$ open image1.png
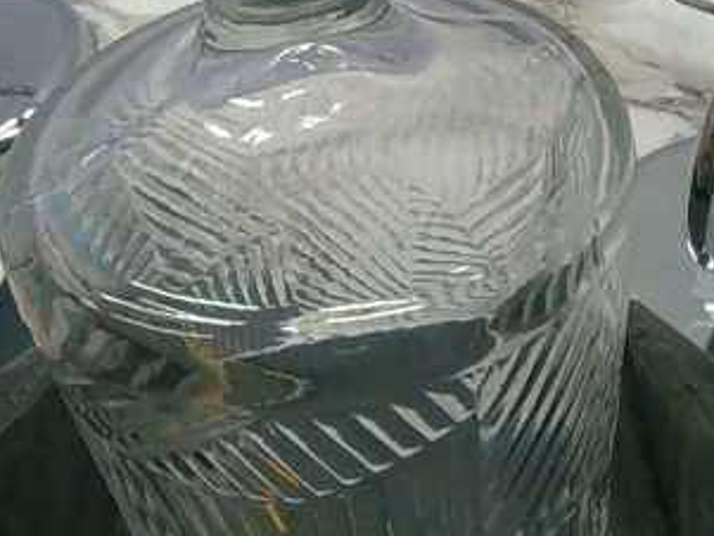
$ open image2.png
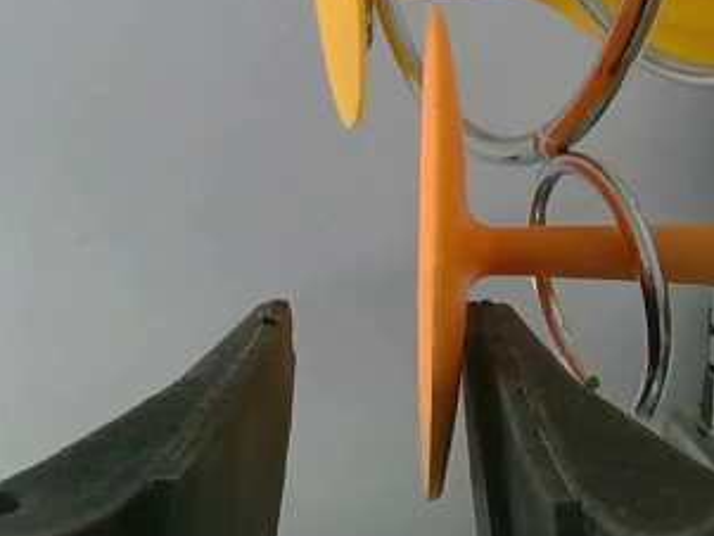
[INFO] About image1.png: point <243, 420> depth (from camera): 8.2 cm.
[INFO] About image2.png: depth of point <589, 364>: 67.0 cm.
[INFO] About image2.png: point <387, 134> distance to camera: 58.2 cm.
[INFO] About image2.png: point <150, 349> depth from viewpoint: 61.4 cm.
